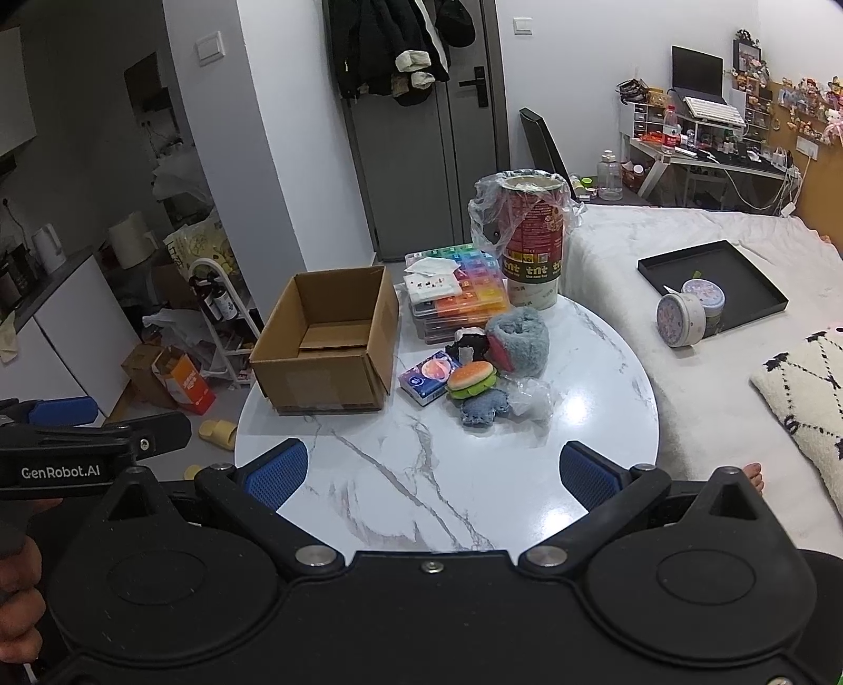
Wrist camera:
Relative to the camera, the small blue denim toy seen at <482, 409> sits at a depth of 45 centimeters.
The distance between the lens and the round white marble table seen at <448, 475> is 41 centimeters.
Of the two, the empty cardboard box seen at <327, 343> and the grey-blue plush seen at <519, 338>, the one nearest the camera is the grey-blue plush.
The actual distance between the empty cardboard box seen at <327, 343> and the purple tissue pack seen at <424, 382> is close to 19 centimeters.
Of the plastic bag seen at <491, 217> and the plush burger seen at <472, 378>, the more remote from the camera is the plastic bag.
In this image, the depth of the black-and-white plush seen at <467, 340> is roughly 51 centimeters.
